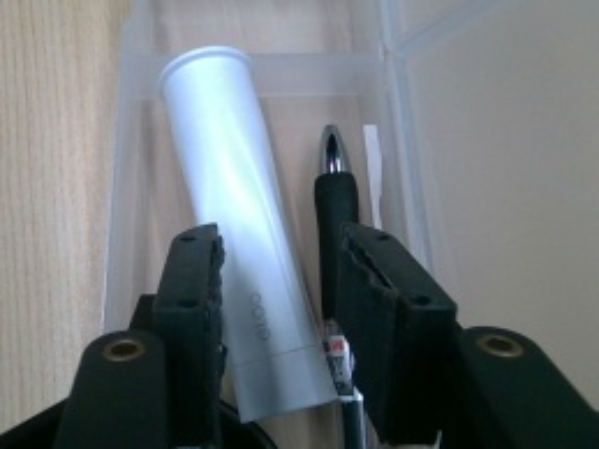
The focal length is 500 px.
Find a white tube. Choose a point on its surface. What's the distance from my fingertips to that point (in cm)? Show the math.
Where the fingertips would meet: pixel (277, 258), depth ≈ 11.2 cm
White tube: pixel (280, 373), depth ≈ 11.7 cm
Forward = object depth − fingertip depth = 11.7 − 11.2 = 0.5 cm
Right of the fingertips ≈ 0.1 cm
Down from the fingertips ≈ 2.7 cm
Distance = √(forward² + right² + down²) = √(0.5² + 0.1² + 2.7²) = 2.7 cm
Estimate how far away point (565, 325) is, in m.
0.132
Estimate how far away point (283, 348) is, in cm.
11.8
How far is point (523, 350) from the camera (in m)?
0.067
